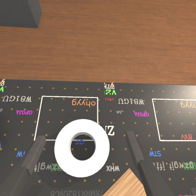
How far are the surface at (13, 1) and the surface at (142, 73) from each other? Tell me briefly. -> The estimated distance from the surface at (142, 73) to the surface at (13, 1) is 121.1 centimeters.
How far are the surface at (16, 53) and the surface at (62, 25) from each other? Tell me briefly. -> The estimated distance from the surface at (62, 25) to the surface at (16, 53) is 52.1 centimeters.
How far are the surface at (180, 52) and the surface at (93, 57) from each other? Tell me briefly. -> The estimated distance from the surface at (93, 57) to the surface at (180, 52) is 86.2 centimeters.
